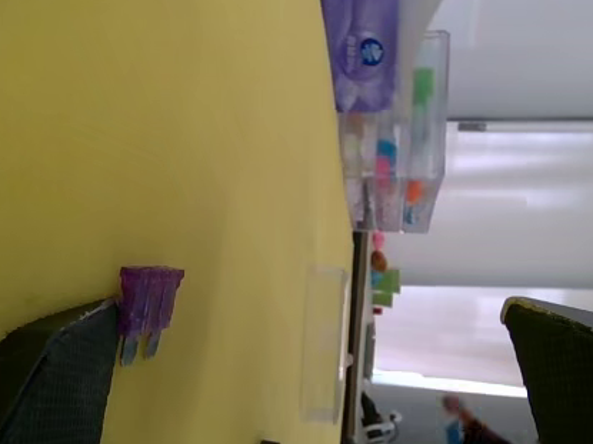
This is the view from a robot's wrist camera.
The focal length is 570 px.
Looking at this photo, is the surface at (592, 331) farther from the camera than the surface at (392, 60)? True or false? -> false
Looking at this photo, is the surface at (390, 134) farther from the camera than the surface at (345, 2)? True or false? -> true
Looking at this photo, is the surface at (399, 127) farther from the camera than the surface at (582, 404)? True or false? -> true
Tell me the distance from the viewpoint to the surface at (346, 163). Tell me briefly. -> The surface at (346, 163) sits about 64.9 cm away.
